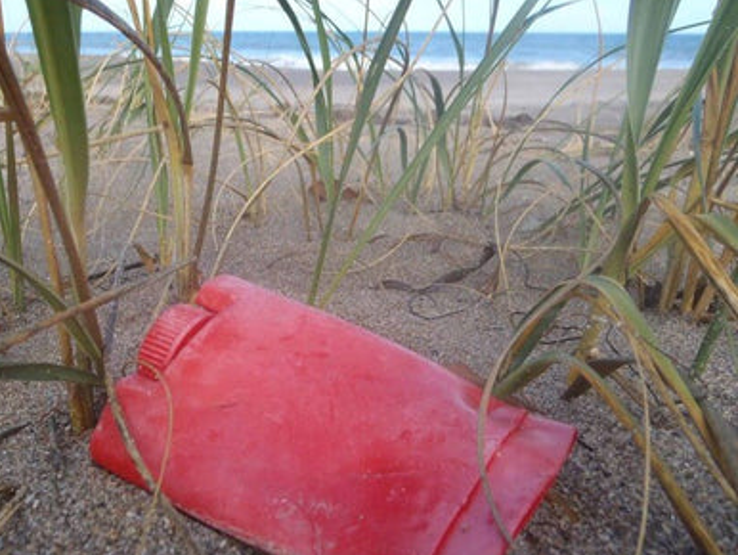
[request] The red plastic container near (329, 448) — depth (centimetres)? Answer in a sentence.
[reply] The camera is 24.0 centimeters from the red plastic container near (329, 448).
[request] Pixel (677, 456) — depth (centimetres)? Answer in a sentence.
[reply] The camera is 24.6 centimeters from pixel (677, 456).
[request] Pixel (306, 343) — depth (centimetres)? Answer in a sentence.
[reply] The camera is 24.5 centimeters from pixel (306, 343).
